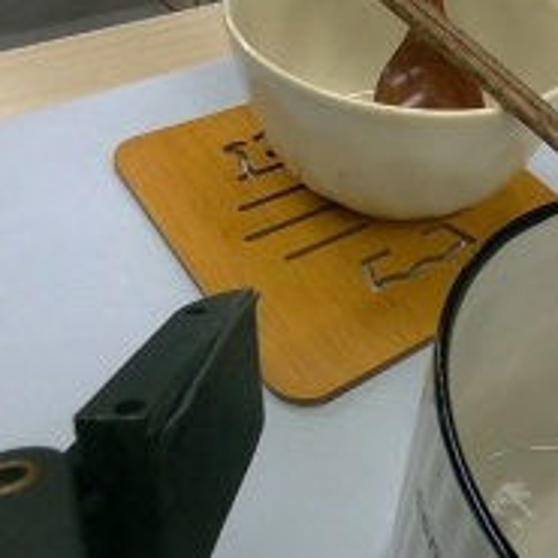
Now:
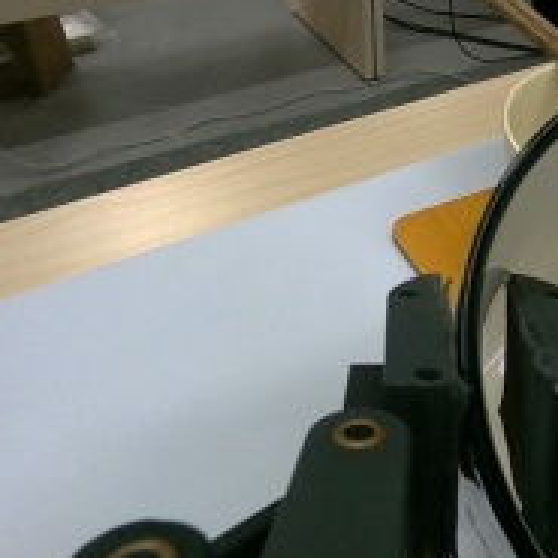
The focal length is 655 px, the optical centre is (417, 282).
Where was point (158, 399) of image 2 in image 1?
out of view
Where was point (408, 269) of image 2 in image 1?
[127, 199]
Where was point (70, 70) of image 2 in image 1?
out of view
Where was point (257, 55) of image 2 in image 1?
out of view
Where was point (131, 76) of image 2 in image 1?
out of view
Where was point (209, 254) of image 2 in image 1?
out of view
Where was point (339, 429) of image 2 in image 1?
on the gripper
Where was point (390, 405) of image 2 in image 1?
on the gripper
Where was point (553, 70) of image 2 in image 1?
out of view
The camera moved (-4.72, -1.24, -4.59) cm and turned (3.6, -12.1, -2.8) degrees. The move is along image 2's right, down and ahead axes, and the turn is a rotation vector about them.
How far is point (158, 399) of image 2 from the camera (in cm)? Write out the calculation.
Same point in image 1: out of view, so can't triangulate
Depth by eye ~ 25.2 cm
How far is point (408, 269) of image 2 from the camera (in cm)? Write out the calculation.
Same point in image 1: (127, 199)
Lens distortion: small
With the camera's turn undone = (127, 199) rotated by (-3.6, 12.1, 2.8) degrees = (285, 235)
Shift in x = 285 - 408 = -123 px
Pixels from centre = 285 - 417 = -132 px
Depth = (focal length * move right - pixels from centre * move ahead) / shift = (655 * (-4.72) - (-132) * (-4.59)) / (-123) = (-3091.6 - 605.88) / (-123) = -3697.48 / (-123) = 30.1 cm
